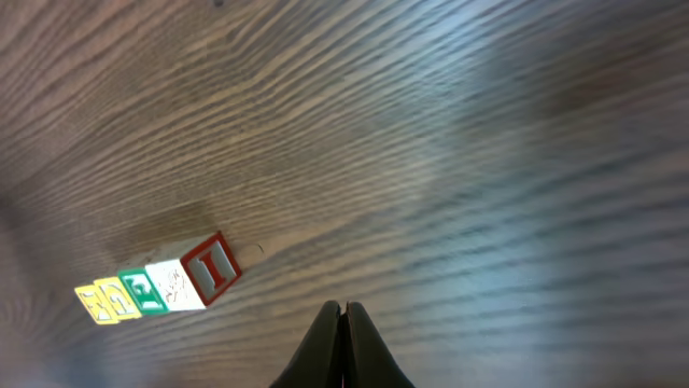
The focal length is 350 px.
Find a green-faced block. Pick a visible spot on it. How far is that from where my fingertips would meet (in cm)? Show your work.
Where the fingertips would meet: pixel (341, 321), depth ≈ 9.5 cm
Green-faced block: pixel (135, 278), depth ≈ 19.0 cm
Forward = object depth − fingertip depth = 19.0 − 9.5 = 9.5 cm
Right of the fingertips ≈ -11.3 cm
Down from the fingertips ≈ 1.2 cm
Straight-line distance = √(forward² + right² + down²) = √(9.5² + (-11.3)² + 1.2²) = 14.8 cm
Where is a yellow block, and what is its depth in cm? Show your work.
Location: (111, 286)
Opposite edges: (104, 278), (130, 318)
Size in the image = √((130 − 104)² + (318 − 278)²) = 48 px
Real size ≈ 2.9 cm
Distance from the camera = focal length × real size ÷ size in the image = 350 × 2.9 ÷ 48 = 21.1 cm
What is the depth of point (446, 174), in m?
0.13
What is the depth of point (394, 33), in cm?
11.8
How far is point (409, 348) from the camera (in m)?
0.17
